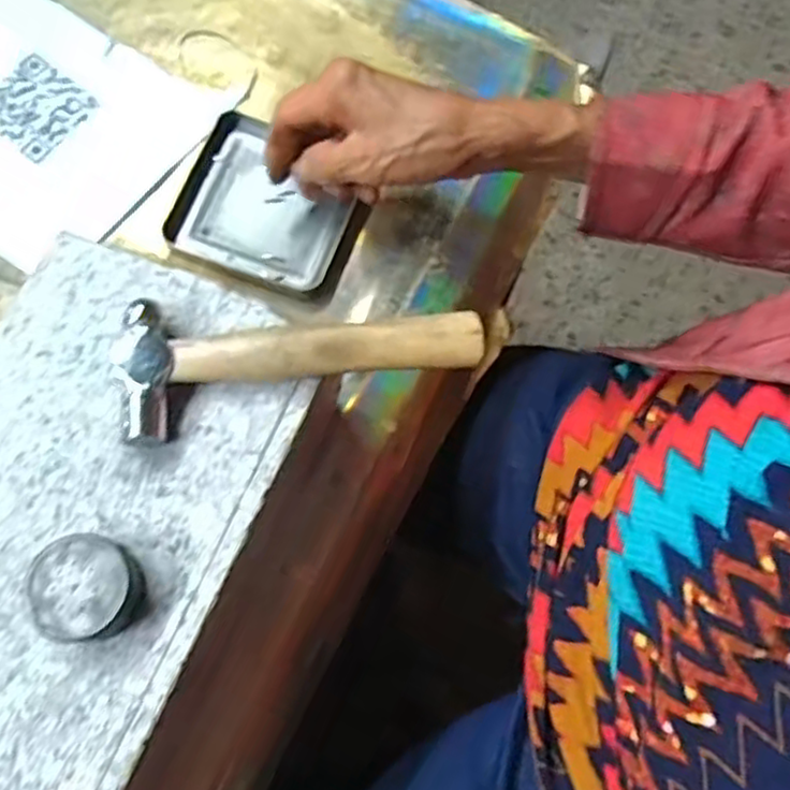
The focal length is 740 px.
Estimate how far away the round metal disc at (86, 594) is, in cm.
28.1
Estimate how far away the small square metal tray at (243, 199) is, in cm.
43.6
